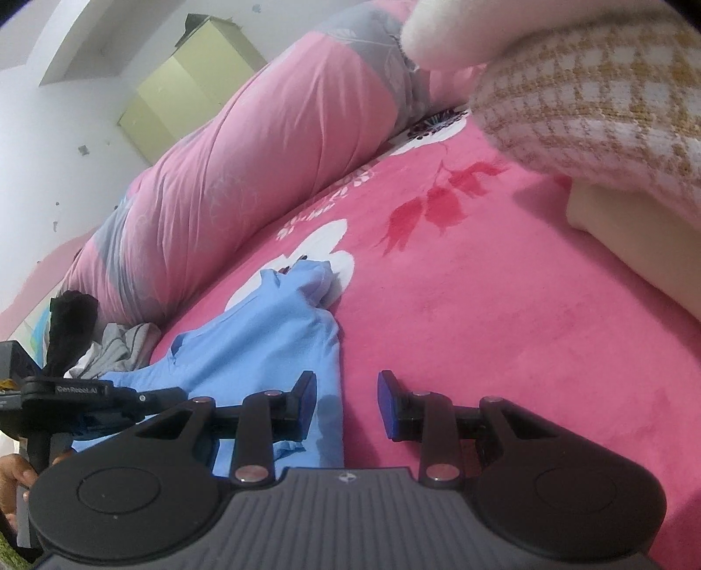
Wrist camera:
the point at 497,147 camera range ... 0.17 meters
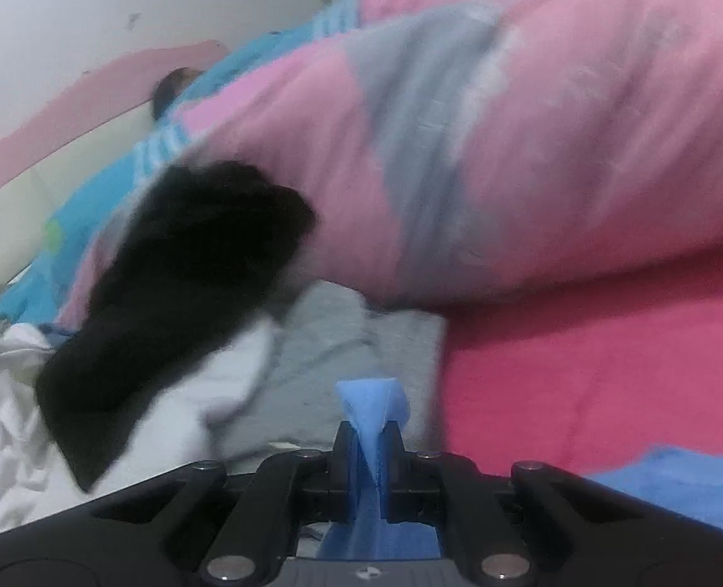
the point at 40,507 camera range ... 0.28 meters
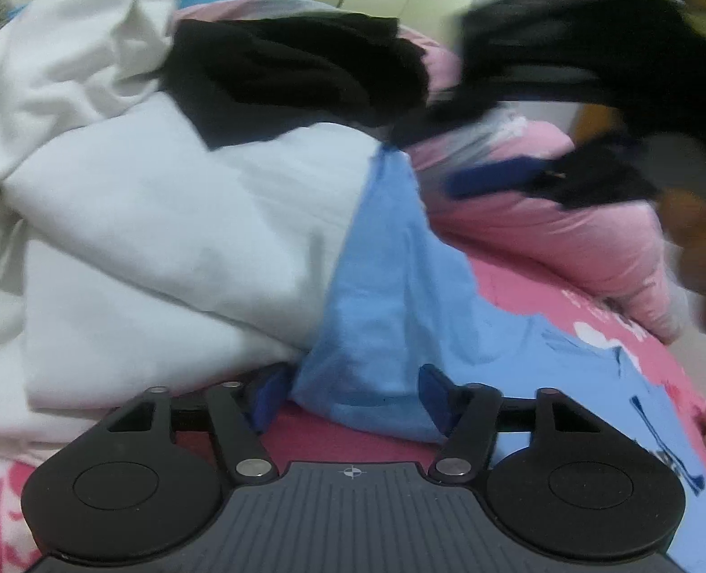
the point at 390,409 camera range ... 0.16 meters
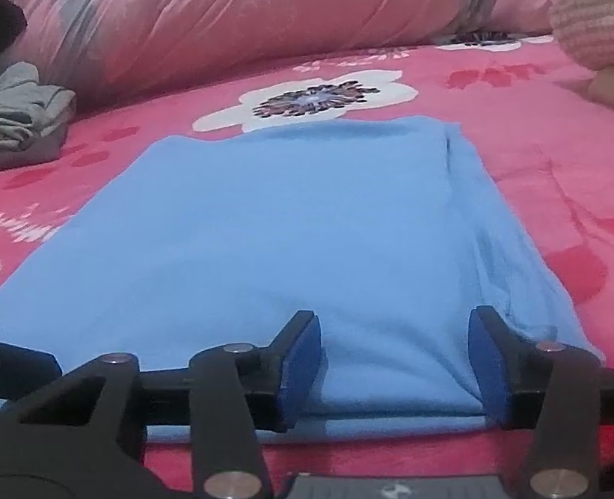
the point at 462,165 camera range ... 0.28 meters
